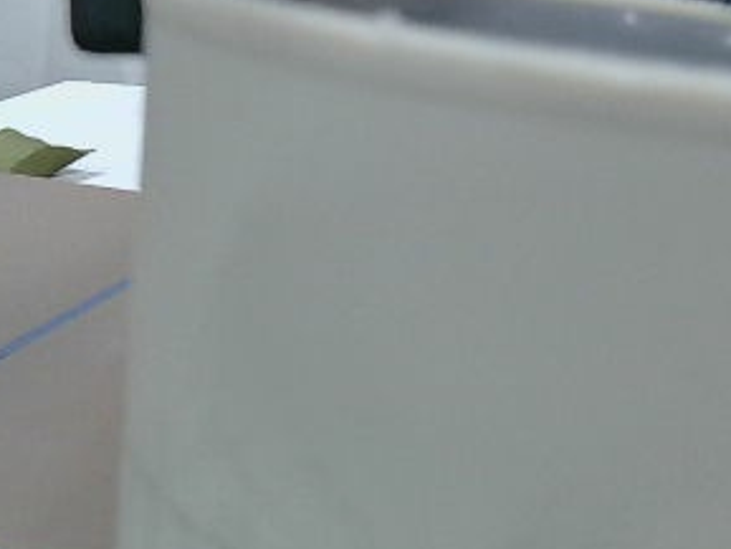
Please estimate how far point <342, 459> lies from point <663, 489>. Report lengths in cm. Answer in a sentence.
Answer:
distance from point <342, 459> to point <663, 489> is roughly 3.4 cm
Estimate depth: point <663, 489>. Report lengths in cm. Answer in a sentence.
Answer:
Point <663, 489> is at a depth of 12.6 cm.
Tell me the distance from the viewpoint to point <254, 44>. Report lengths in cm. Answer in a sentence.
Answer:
Along the camera's viewing axis, point <254, 44> is 12.0 cm out.
